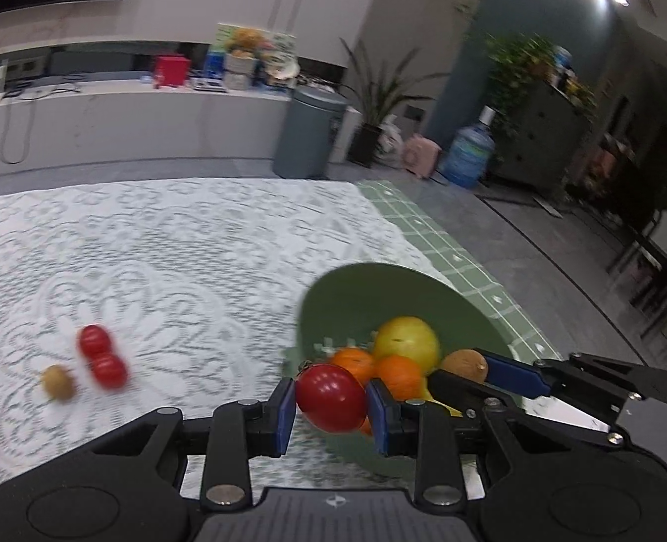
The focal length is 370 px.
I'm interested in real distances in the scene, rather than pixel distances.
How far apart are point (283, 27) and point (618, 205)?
4662 mm

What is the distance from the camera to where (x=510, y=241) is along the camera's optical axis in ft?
6.216

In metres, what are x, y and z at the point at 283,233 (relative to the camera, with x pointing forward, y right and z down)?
(0.478, -0.064, -0.049)

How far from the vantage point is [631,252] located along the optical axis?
7.646 feet

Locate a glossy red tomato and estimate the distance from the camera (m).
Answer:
[331, 403], 0.133 m

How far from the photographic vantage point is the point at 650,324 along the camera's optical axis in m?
1.756

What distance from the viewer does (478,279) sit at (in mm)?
546

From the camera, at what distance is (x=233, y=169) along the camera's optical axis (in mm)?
1531

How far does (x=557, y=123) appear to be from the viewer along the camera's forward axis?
2.462 meters

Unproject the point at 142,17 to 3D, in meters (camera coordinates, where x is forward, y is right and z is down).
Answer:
(1.144, -0.805, -1.106)

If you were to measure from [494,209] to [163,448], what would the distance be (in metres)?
2.464

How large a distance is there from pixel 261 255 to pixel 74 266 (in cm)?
21.7

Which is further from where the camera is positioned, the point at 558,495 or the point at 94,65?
the point at 94,65

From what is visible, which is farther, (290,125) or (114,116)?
(290,125)

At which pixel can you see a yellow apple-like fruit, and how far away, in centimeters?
(408, 343), 30.3 centimeters

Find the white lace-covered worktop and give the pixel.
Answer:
[160,246]

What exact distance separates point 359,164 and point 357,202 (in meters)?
1.455

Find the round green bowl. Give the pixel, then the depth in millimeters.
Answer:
[383, 291], 342 millimeters

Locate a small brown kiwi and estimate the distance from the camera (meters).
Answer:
[57,382], 0.204 meters

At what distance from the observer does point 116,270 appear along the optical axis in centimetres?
33.6

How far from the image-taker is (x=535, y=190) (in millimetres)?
3082

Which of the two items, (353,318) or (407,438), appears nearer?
(407,438)
